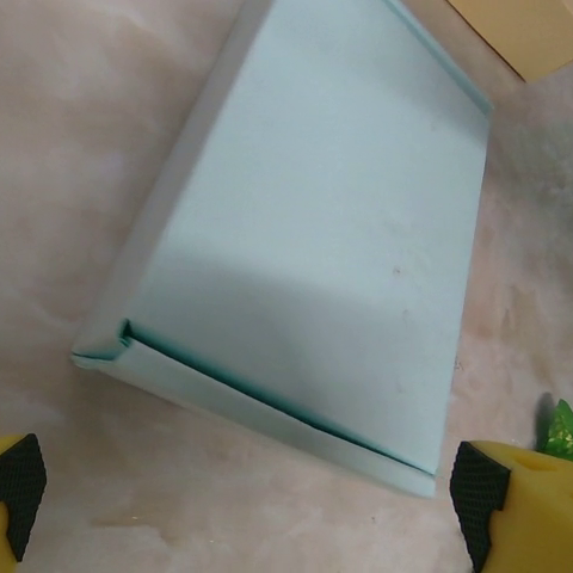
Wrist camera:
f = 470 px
In the image, to point at the paper box at x=282, y=297, up or down for the end effector?
Up.
My fingers need to get to the tan box at x=540, y=36. Left or right, up or down, forward or back, by how much each? Give it in cm.
Right 17.8 centimeters, up 8.7 centimeters and forward 25.5 centimeters.
how far left or right do the fingers have to go to be in line with the paper box at x=282, y=297
Give it in cm.
Right 0.8 centimeters.
depth of the paper box at x=282, y=297
Give it in cm.
Around 11.2 centimeters.
